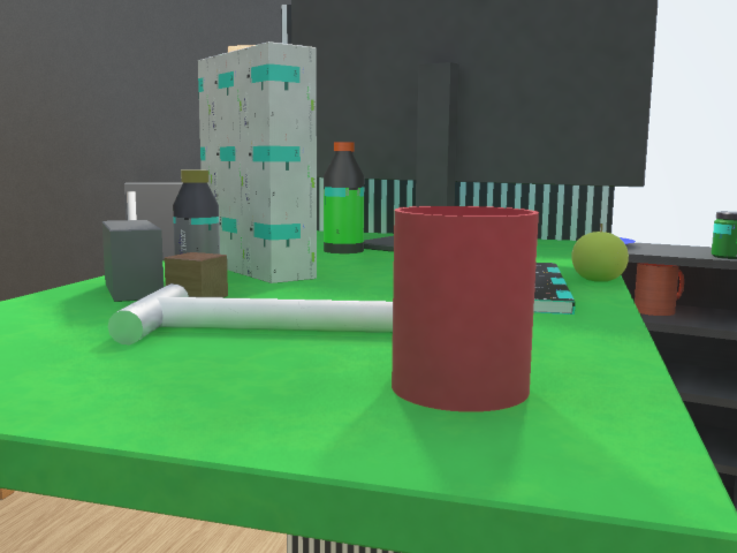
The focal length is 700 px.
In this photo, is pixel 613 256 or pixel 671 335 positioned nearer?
pixel 613 256

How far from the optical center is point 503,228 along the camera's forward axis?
37.7cm

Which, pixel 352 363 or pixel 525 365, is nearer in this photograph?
pixel 525 365

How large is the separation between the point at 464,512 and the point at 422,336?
0.397ft

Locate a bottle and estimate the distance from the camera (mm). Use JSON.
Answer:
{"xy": [343, 203], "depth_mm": 1024}

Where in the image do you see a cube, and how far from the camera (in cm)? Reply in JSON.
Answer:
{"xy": [198, 273], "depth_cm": 66.6}

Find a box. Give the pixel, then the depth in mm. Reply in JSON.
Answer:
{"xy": [263, 157], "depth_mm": 773}

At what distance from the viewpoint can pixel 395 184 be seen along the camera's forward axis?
1.31 m

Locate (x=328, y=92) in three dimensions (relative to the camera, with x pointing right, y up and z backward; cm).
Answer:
(-6.8, 31.3, -119.4)

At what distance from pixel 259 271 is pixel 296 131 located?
16.3 centimetres

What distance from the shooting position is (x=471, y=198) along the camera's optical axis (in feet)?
4.19

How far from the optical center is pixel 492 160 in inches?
40.77

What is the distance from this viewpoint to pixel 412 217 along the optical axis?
389 mm

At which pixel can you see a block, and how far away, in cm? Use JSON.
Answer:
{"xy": [133, 258], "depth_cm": 67.7}

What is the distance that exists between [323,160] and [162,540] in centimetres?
108.7

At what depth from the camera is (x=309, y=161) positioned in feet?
2.59

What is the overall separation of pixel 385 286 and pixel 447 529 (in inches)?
19.30

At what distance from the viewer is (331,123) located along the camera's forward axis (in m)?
1.20

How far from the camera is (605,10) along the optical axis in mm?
916

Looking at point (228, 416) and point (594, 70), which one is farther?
point (594, 70)

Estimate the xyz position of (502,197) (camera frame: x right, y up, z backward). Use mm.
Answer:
(242, 142, -1261)
